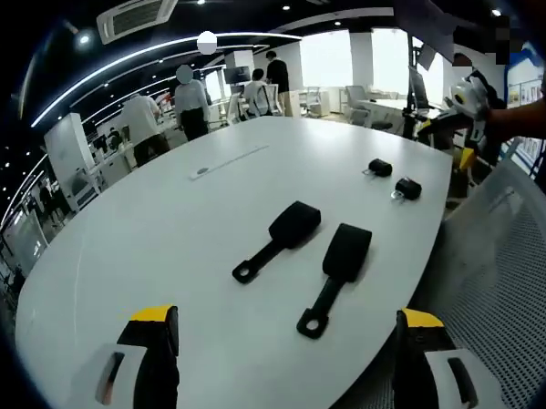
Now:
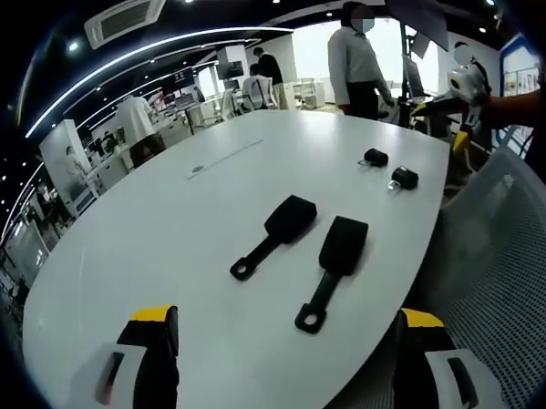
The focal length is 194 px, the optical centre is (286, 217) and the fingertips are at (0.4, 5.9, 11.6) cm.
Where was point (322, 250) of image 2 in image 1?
[325, 257]
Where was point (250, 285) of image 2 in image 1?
[252, 288]
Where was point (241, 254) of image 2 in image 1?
[243, 257]
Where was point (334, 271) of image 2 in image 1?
[337, 278]
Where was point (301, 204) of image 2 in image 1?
[305, 210]
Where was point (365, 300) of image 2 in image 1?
[367, 307]
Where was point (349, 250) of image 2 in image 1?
[352, 257]
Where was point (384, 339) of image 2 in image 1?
[385, 346]
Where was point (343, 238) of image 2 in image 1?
[346, 245]
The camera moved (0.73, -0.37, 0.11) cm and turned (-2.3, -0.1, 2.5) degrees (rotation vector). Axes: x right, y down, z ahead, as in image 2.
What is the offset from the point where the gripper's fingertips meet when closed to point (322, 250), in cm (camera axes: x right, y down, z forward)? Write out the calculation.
Same point in image 1: (325, 257)
Lens distortion: small
Corrected for the turn = (325, 257) rotated by (2.3, 0.1, -2.5) degrees = (327, 247)
Parallax in x = 327 − 322 = 5 px, too small to triangulate
Estimated depth ≈ 24.0 cm
Right of the camera = (x − centre x) × depth ÷ focal length = (322 − 286) × 24.0 ÷ 194 = 4.5 cm
Down from the camera = (y − centre y) × depth ÷ focal length = (250 − 217) × 24.0 ÷ 194 = 4.1 cm
Offset = (right, down, depth) − fingertips = (4.5, 4.1, 24.0) − (0.4, 5.9, 11.6) = (4.1, -1.8, 12.4) cm
Would closing now pinch that exact spot? no
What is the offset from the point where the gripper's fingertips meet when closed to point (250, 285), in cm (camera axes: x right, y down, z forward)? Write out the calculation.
Same point in image 1: (252, 288)
Lens distortion: small
Corrected for the turn = (252, 288) rotated by (2.3, 0.1, -2.5) degrees = (256, 281)
Parallax in x = 256 − 250 = 6 px, too small to triangulate
Estimated depth ≈ 24.3 cm
Right of the camera ≈ -4.8 cm
Down from the camera ≈ 9.0 cm
Offset = (right, down, depth) − fingertips = (-4.8, 9.0, 24.3) − (0.4, 5.9, 11.6) = (-5.2, 3.1, 12.7) cm
Would closing now pinch that exact spot? no
